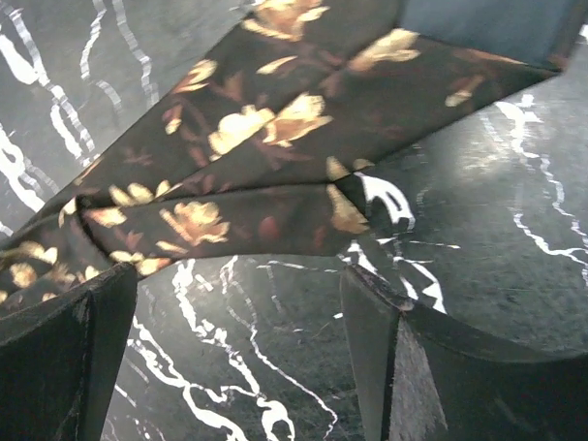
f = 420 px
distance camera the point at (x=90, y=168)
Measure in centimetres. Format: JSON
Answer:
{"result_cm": 21.4}
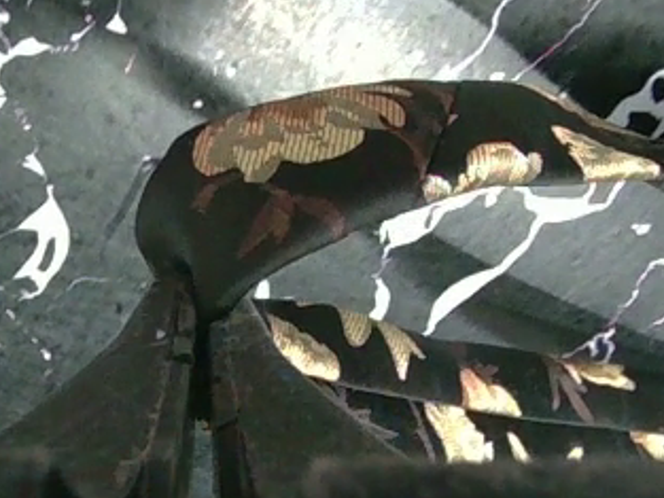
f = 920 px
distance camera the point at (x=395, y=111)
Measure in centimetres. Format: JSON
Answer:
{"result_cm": 14.6}
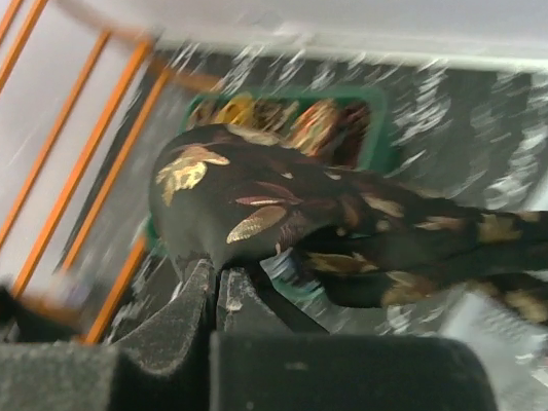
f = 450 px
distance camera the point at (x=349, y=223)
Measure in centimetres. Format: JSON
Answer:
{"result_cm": 16.7}
